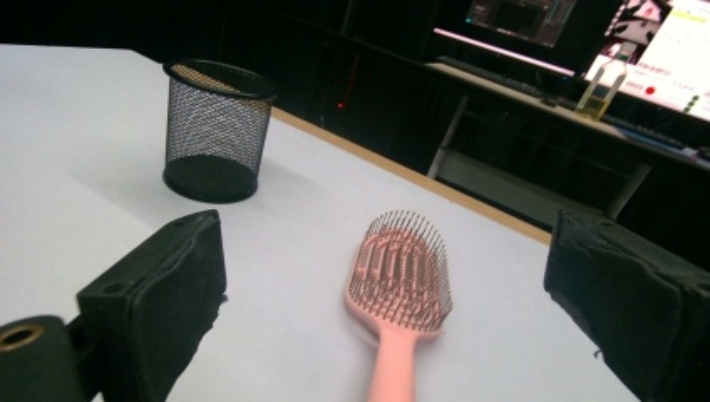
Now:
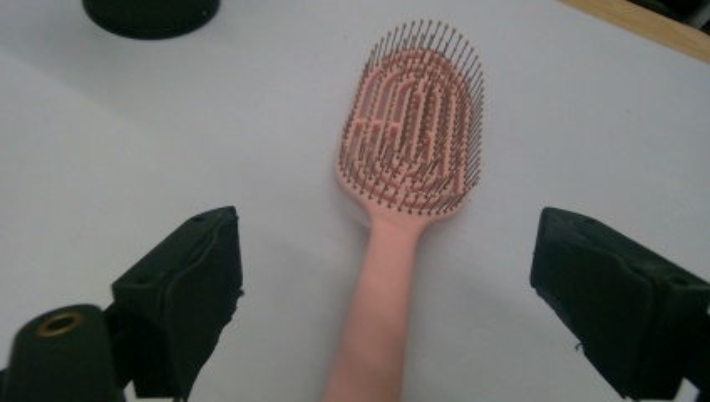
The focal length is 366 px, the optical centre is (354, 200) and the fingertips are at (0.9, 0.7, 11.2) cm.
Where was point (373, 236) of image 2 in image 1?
[382, 340]
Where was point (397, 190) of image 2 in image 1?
[395, 312]
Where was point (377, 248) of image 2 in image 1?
[385, 347]
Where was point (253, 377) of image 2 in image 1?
out of view
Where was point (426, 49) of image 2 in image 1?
[405, 228]
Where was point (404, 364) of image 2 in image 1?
out of view
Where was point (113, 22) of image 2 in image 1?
[183, 188]
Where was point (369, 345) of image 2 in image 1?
out of view
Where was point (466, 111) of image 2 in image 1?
[435, 271]
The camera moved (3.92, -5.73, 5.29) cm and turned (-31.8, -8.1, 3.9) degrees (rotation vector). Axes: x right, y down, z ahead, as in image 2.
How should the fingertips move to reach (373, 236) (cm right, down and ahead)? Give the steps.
Same point in image 1: (382, 340)
Lens distortion: small
Corrected for the turn = (382, 340) rotated by (31.8, 8.1, -3.9) degrees = (436, 126)
Disparity in y = 126 - 236 = -110 px
Pixels from centre = 126 - 200 = -74 px
Depth = (focal length × move down - pixels from centre × move ahead) / disparity = (366 × (-5.73) - (-74) × 5.29) / (-110) = (-2097.18 - (-391.46)) / (-110) = -1705.72 / (-110) = 15.5 cm
Right of the camera = (x - centre x) × depth / focal length = (373 - 354) × 15.5 / 366 = 0.8 cm
Down from the camera = (y - centre y) × depth / focal length = (236 - 200) × 15.5 / 366 = 1.5 cm
From the fingertips = (right, down, depth) - fingertips = (0.8, 1.5, 15.5) - (0.9, 0.7, 11.2) = (-0.1, 0.8, 4.3) cm
If I closed now, would that point be between the fingertips? no
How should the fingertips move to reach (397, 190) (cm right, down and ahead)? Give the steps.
Same point in image 1: (395, 312)
Lens distortion: small
Corrected for the turn = (395, 312) rotated by (31.8, 8.1, -3.9) degrees = (450, 98)
Disparity in y = 98 - 190 = -92 px
Pixels from centre = 98 - 200 = -102 px
Depth = (focal length × move down - pixels from centre × move ahead) / disparity = (366 × (-5.73) - (-102) × 5.29) / (-92) = (-2097.18 - (-539.58)) / (-92) = -1557.6 / (-92) = 16.9 cm
Right of the camera = (x - centre x) × depth / focal length = (397 - 354) × 16.9 / 366 = 2.0 cm
Down from the camera = (y - centre y) × depth / focal length = (190 - 200) × 16.9 / 366 = -0.5 cm
From the fingertips = (right, down, depth) - fingertips = (2.0, -0.5, 16.9) - (0.9, 0.7, 11.2) = (1.1, -1.2, 5.7) cm
If I closed now, would that point be between the fingertips? no
